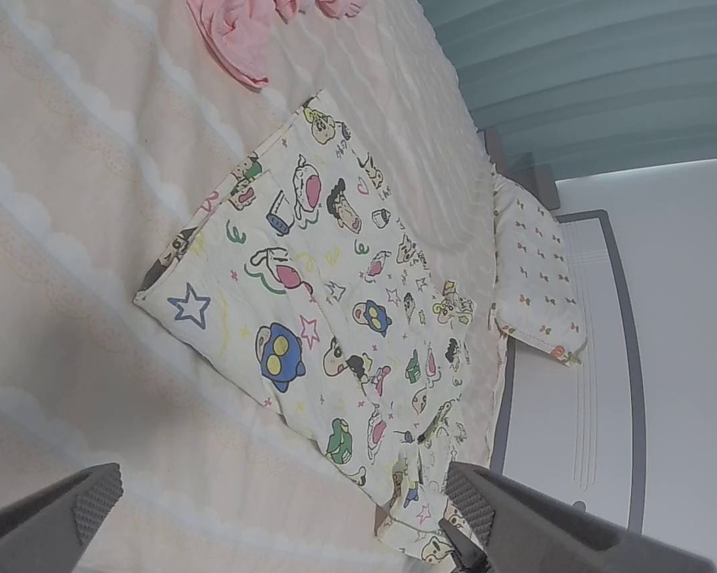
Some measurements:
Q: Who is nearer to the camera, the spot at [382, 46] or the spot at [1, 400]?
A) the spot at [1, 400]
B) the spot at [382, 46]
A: A
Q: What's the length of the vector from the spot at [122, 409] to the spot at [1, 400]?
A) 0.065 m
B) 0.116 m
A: A
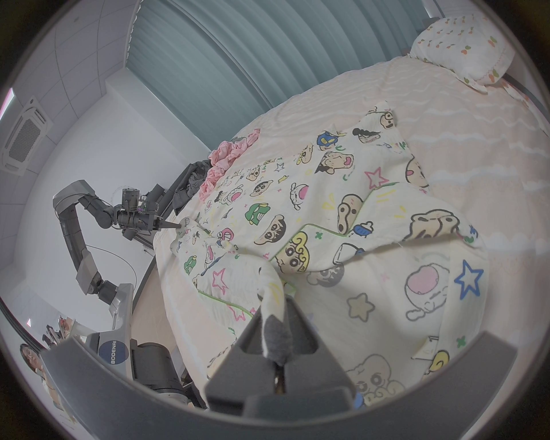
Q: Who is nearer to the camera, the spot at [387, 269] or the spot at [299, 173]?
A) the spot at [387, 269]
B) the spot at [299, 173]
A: A
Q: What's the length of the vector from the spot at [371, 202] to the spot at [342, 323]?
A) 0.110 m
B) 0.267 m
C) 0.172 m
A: A
